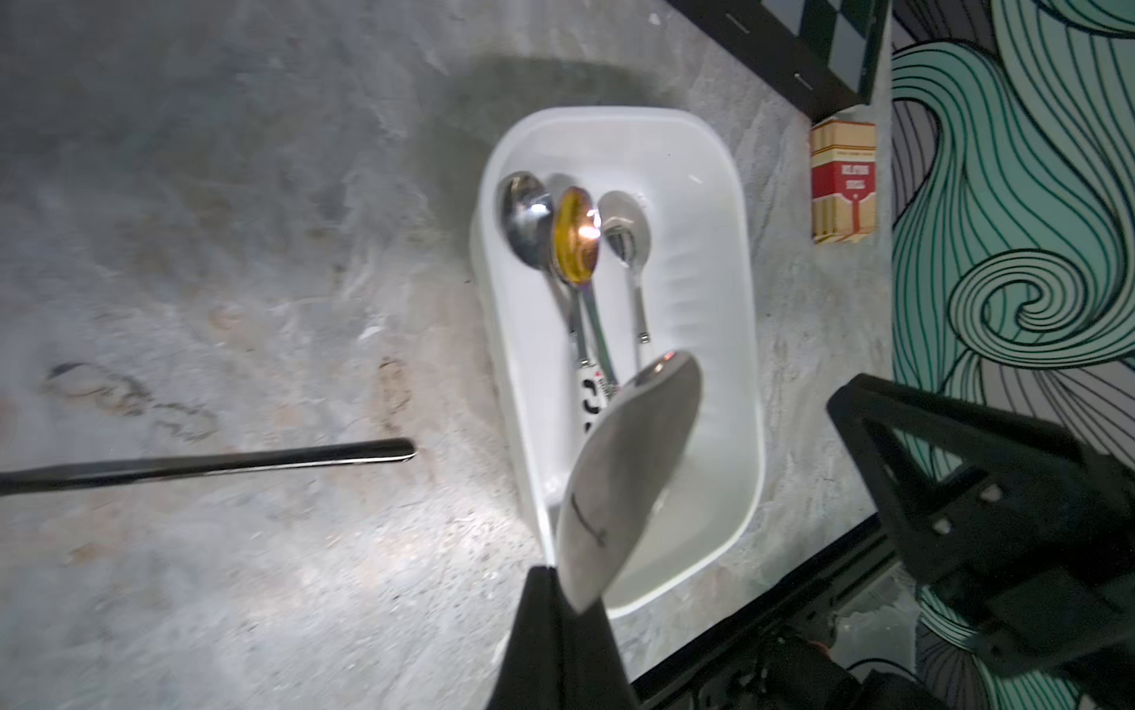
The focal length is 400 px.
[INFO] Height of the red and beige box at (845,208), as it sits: 0.6 inches
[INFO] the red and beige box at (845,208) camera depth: 14.4 inches
